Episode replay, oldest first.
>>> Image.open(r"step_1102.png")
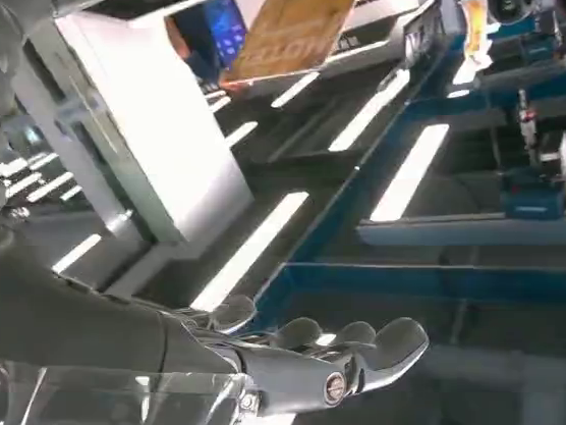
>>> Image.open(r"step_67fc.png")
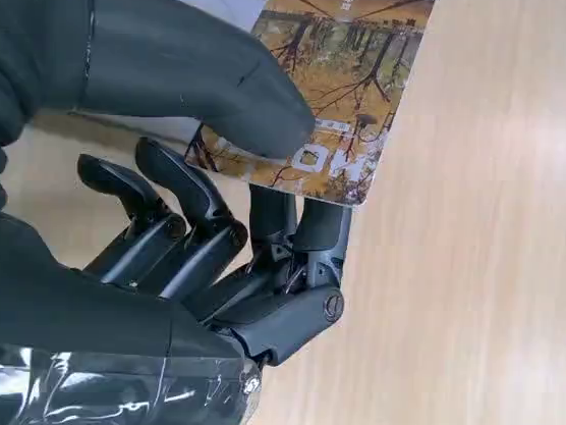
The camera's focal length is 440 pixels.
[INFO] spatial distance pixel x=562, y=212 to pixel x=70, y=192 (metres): 0.3
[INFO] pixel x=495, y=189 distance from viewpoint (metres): 0.3
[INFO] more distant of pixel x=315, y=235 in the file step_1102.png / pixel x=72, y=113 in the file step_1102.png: pixel x=72, y=113 in the file step_1102.png
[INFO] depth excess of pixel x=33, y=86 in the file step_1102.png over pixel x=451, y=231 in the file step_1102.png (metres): 1.2
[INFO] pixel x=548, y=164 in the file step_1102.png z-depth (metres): 1.9
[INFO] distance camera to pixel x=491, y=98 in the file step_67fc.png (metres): 0.3
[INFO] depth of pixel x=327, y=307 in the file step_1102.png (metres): 2.6
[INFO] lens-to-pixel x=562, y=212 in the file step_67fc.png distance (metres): 0.3
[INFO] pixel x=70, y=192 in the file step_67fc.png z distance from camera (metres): 0.2
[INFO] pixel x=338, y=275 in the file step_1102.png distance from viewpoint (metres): 2.6
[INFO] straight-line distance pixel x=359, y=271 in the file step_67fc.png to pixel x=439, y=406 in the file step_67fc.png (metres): 0.1
